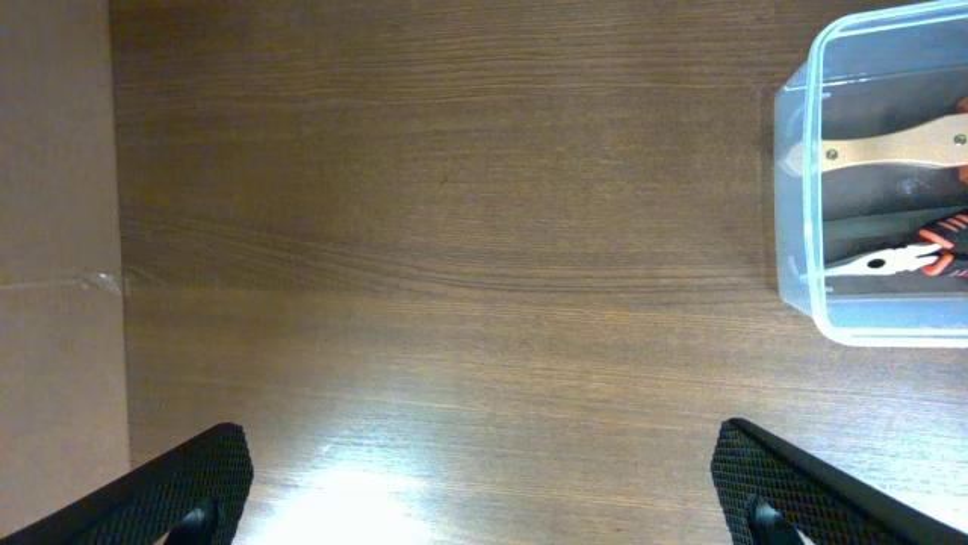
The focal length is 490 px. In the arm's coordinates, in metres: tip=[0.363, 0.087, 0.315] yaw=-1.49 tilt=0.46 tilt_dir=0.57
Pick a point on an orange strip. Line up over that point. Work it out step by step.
Orange strip: pixel (929, 235)
Spot straight below the gripper: (575, 297)
Error right in the image ≈ 0.244 m
Error up in the image ≈ 0.051 m
Image right, in the arm's axes = (cos(yaw), sin(yaw)) = (cos(-1.49), sin(-1.49)) = (0.081, -0.997)
Image up, in the arm's axes = (-sin(yaw), cos(yaw)) = (0.997, 0.081)
Move = error right · image right + error up · image up = 0.244 · (0.081, -0.997) + 0.051 · (0.997, 0.081) = (0.071, -0.239) m
Target = tip + move = (0.363, 0.087) + (0.071, -0.239) = (0.434, -0.152) m
Length of the move = √(0.071² + (-0.239)²) = 0.249 m
Already lined up (within 0.02 m)? 0.249 ≥ 0.02, so no
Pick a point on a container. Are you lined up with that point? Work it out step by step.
Container: pixel (879, 82)
Spot straight below the gripper: (575, 297)
Error right in the image ≈ 0.215 m
Error up in the image ≈ 0.162 m
Image right, in the arm's axes = (cos(yaw), sin(yaw)) = (cos(-1.49), sin(-1.49)) = (0.081, -0.997)
Image up, in the arm's axes = (-sin(yaw), cos(yaw)) = (0.997, 0.081)
Move = error right · image right + error up · image up = 0.215 · (0.081, -0.997) + 0.162 · (0.997, 0.081) = (0.179, -0.201) m
Target = tip + move = (0.363, 0.087) + (0.179, -0.201) = (0.542, -0.114) m
Length of the move = √(0.179² + (-0.201)²) = 0.269 m
Lined up (within 0.02 m)? 0.269 ≥ 0.02, so no
